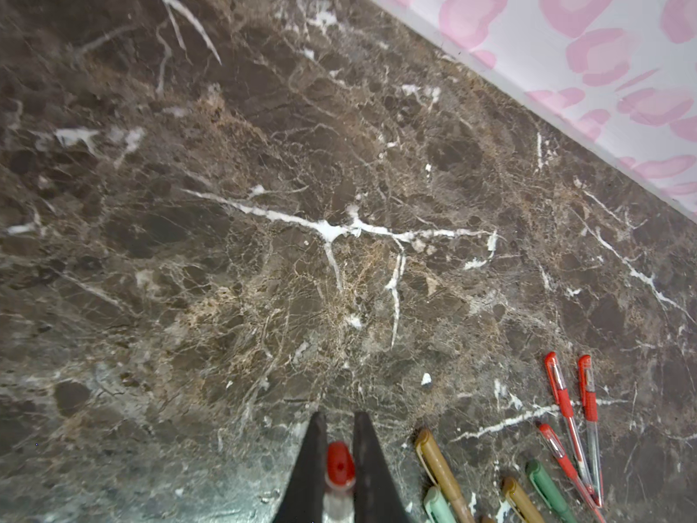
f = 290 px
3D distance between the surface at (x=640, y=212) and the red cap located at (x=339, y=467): 21.6 inches
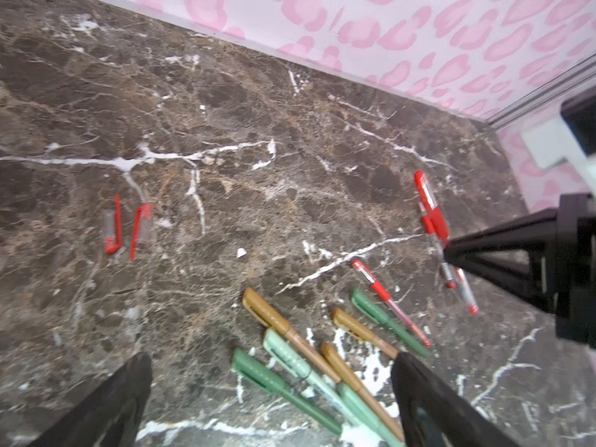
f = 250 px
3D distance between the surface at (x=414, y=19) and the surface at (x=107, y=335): 22.9 inches
